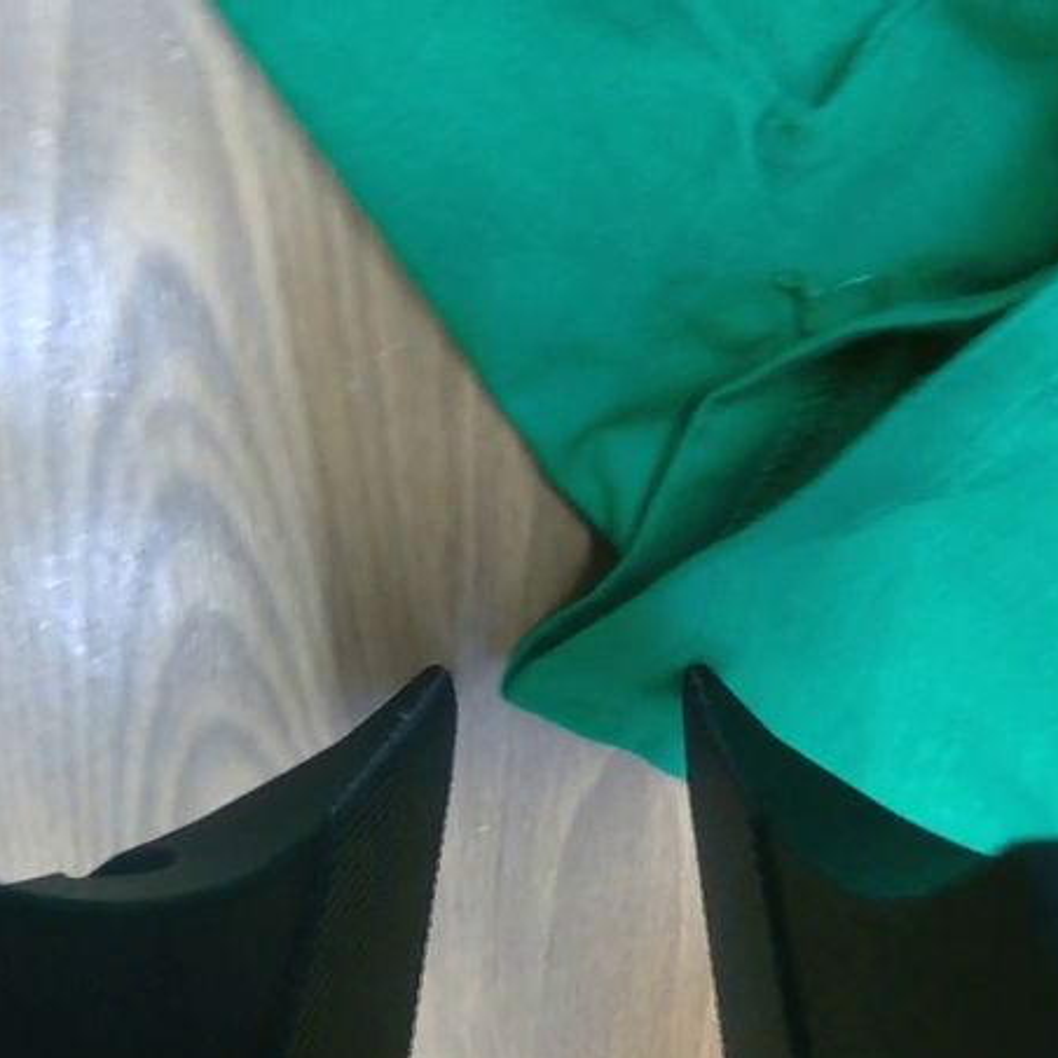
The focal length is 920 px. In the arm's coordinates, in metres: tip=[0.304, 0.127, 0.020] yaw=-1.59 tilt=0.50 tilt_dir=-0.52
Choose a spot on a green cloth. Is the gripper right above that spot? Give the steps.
Green cloth: pixel (914, 321)
Spot straight below the gripper: (560, 680)
Offset right in the image ≈ 0.046 m
Offset up in the image ≈ 0.058 m
Image right, in the arm's axes = (cos(yaw), sin(yaw)) = (cos(-1.59), sin(-1.59)) = (-0.019, -1.000)
Image up, in the arm's axes = (-sin(yaw), cos(yaw)) = (1.000, -0.019)
Move = offset right * image right + offset up * image up = 0.046 * (-0.019, -1.000) + 0.058 * (1.000, -0.019) = (0.057, -0.047) m
Goal = tip + move = (0.304, 0.127) + (0.057, -0.047) = (0.361, 0.080) m
Distance to move = sqrt(0.057^2 + (-0.047)^2) = 0.074 m
Lined up (within 0.02 m)? 0.074 >= 0.02, so no
